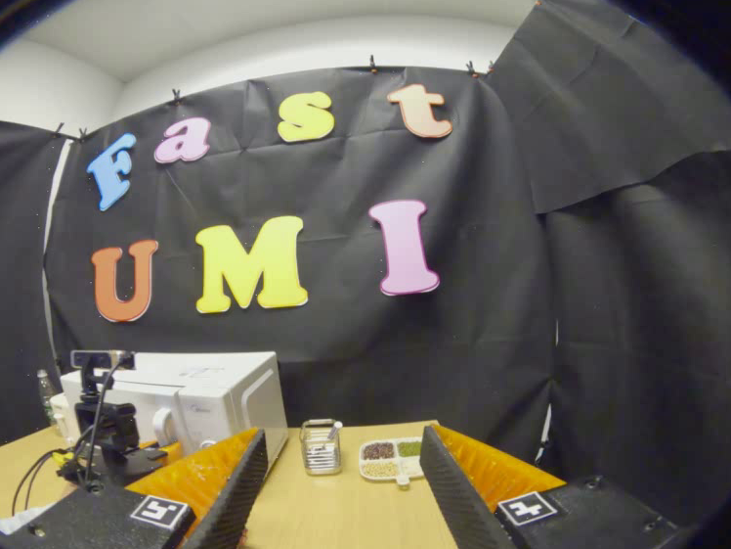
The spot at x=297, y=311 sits 85 centimetres from the camera.
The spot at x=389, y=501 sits 39 centimetres from the camera.
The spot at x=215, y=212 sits 90 centimetres from the camera.
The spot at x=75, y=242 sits 76 centimetres from the camera.
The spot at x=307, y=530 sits 30 centimetres from the camera.
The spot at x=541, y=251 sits 81 centimetres from the camera.
